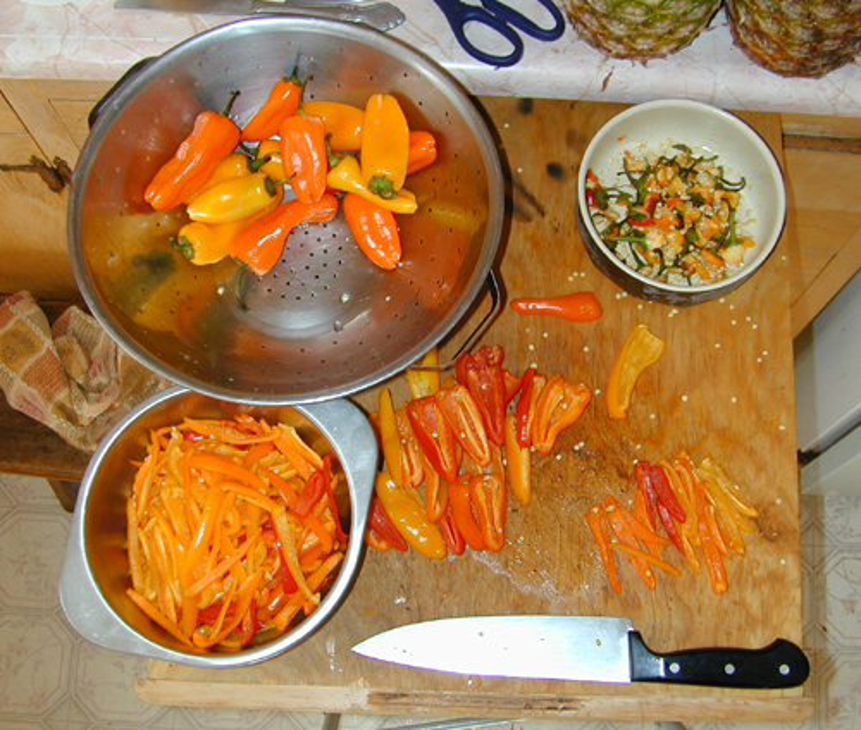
In the real world, how wide is the chef's knife seen at (577, 651)?
[A] 4.2 centimetres
[B] 6.9 centimetres
[A]

The white ceramic bowl seen at (699, 140): how wide?
[A] 61.0 centimetres
[B] 14.4 centimetres
[C] 29.6 centimetres
[B]

Could you tell me how long the chef's knife seen at (577, 651) is in the real world?
[A] 61.2 centimetres
[B] 30.3 centimetres
[B]

